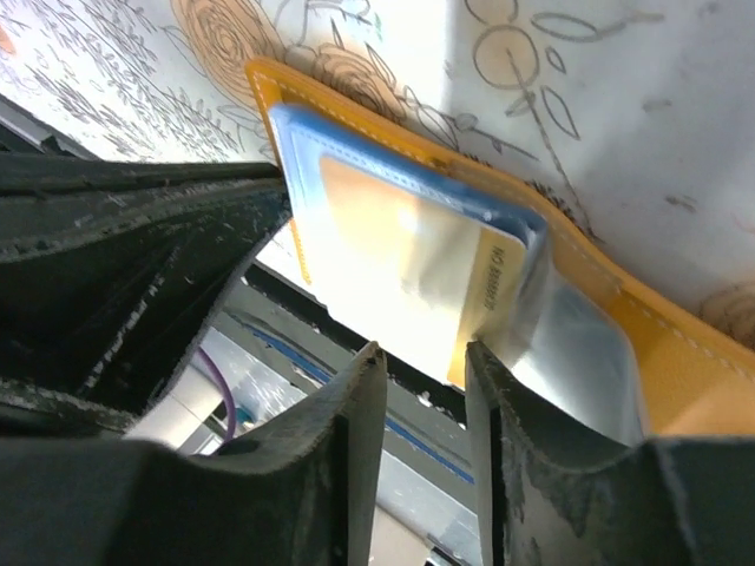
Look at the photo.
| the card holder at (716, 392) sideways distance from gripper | Right by 6.0 centimetres |
